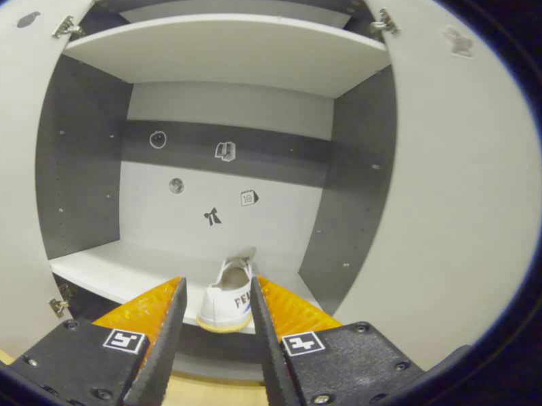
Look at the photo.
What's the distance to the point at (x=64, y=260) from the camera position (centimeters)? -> ~25.0 cm
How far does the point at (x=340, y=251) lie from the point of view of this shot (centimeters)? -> ~32.8 cm
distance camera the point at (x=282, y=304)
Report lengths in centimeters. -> ~10.9 cm
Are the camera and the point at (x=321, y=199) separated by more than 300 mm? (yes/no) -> yes
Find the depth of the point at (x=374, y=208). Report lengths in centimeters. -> ~25.1 cm
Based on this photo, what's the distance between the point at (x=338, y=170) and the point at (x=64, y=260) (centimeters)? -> ~55.8 cm
